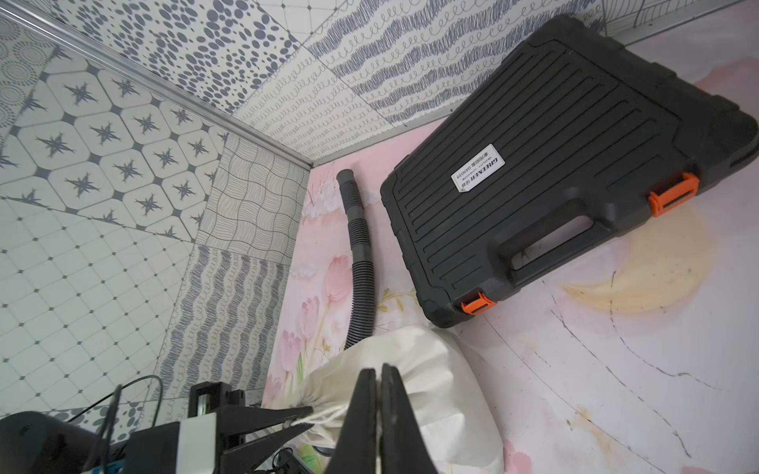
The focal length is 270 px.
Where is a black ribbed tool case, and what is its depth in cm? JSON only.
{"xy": [583, 132], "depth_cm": 30.4}
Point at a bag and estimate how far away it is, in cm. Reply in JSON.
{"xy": [454, 418], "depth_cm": 27.5}
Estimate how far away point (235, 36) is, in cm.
50.1
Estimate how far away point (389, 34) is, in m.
0.45
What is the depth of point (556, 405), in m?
0.32
